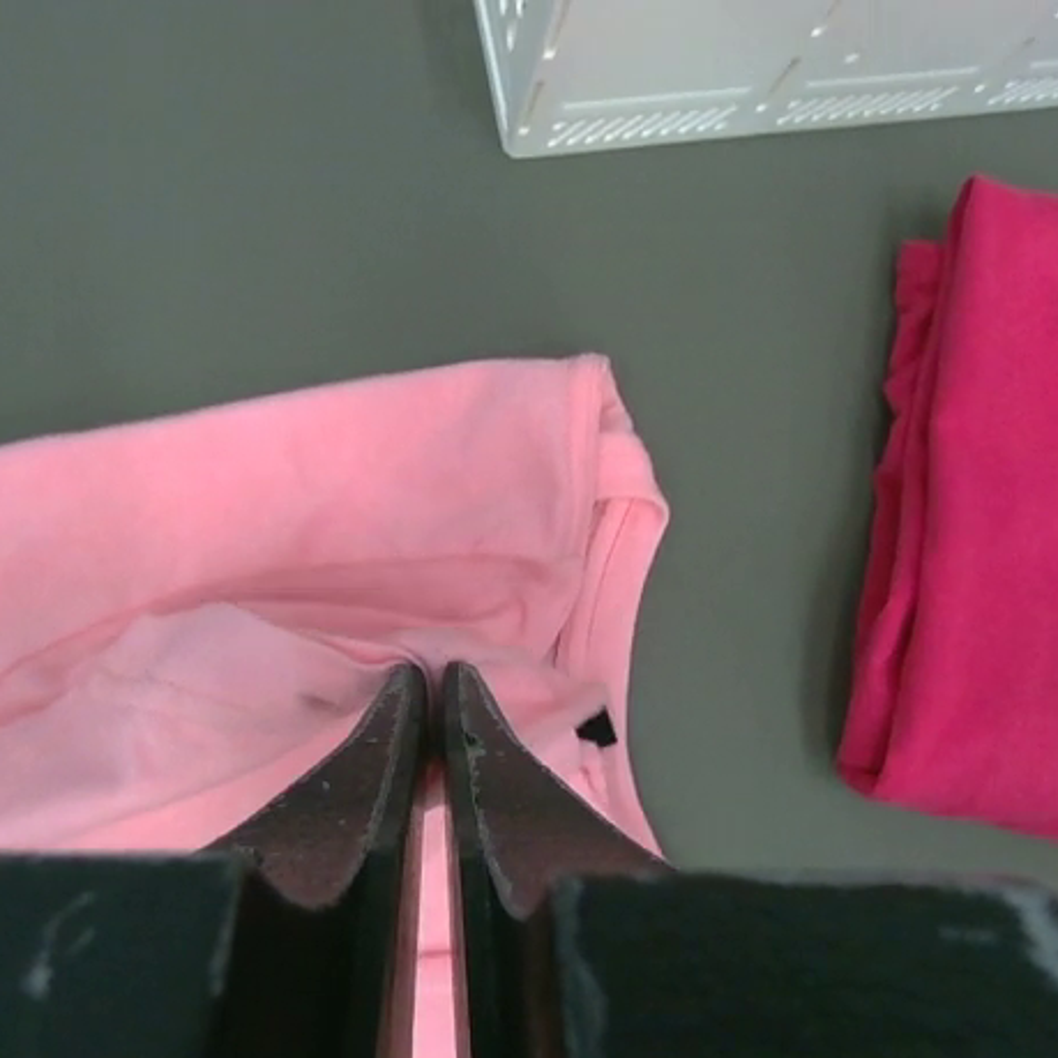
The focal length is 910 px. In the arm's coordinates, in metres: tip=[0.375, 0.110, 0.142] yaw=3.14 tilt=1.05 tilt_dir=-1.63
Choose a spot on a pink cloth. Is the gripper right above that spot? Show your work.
Pink cloth: pixel (1024, 667)
Where the gripper would land: (397, 700)
Gap right in the picture ≈ 0.178 m
Gap up in the picture ≈ 0.010 m
Picture right, in the arm's axes = (cos(yaw), sin(yaw)) = (cos(3.14), sin(3.14)) = (-1.000, 0.002)
Picture up, in the arm's axes = (-sin(yaw), cos(yaw)) = (-0.002, -1.000)
Move = gap right · picture right + gap up · picture up = 0.178 · (-1.000, 0.002) + 0.010 · (-0.002, -1.000) = (-0.178, -0.010) m
New position = tip + move = (0.375, 0.110) + (-0.178, -0.010) = (0.197, 0.100) m
Distance to move = √((-0.178)² + (-0.010)²) = 0.178 m
Lined up (within 0.02 m)? 0.178 ≥ 0.02, so no
